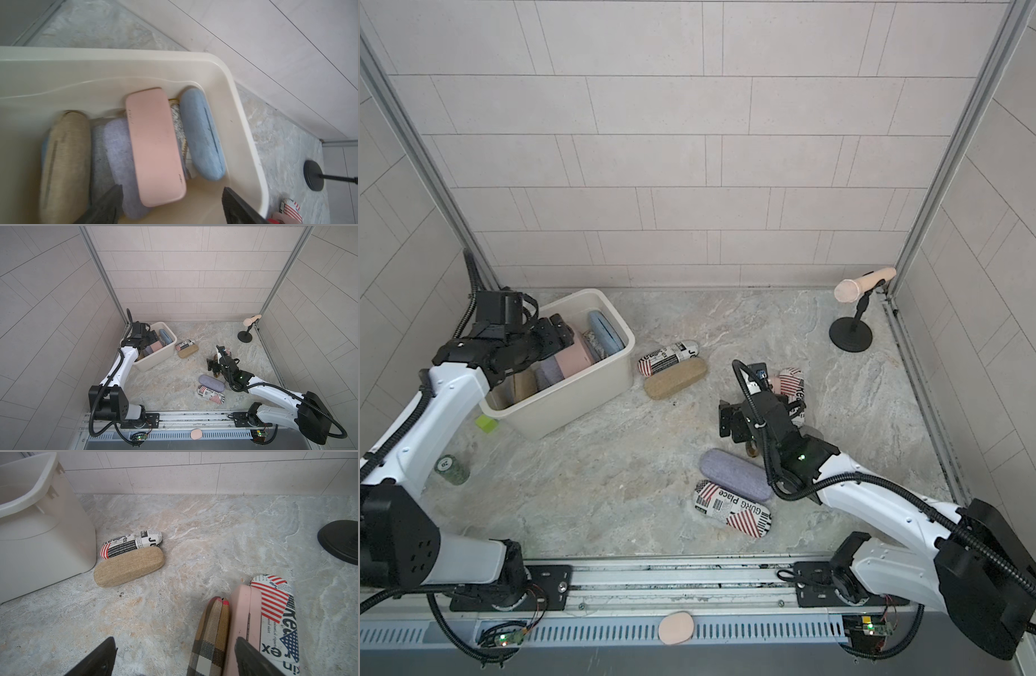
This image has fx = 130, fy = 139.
<question>I'd like to know which is nearer the camera: the plaid case at (211,636) or the tan case at (129,566).</question>
<answer>It looks like the plaid case is nearer.</answer>
<question>the depth at the surface at (298,470), in m?</question>
<answer>The depth is 0.360 m.</answer>
<question>Between the surface at (236,525) and the surface at (277,613), which is nearer the lens?</question>
<answer>The closer one is the surface at (277,613).</answer>
<question>Tell me the distance between the camera and the newspaper case at (131,543). In m, please.</question>
<answer>It's about 0.309 m away.</answer>
<question>How far is the surface at (298,470) from the surface at (160,548), in m?</question>
<answer>I'd say 0.446 m.</answer>
<question>If I'm looking through this camera, how far away is the surface at (160,548), in m?</question>
<answer>0.342 m.</answer>
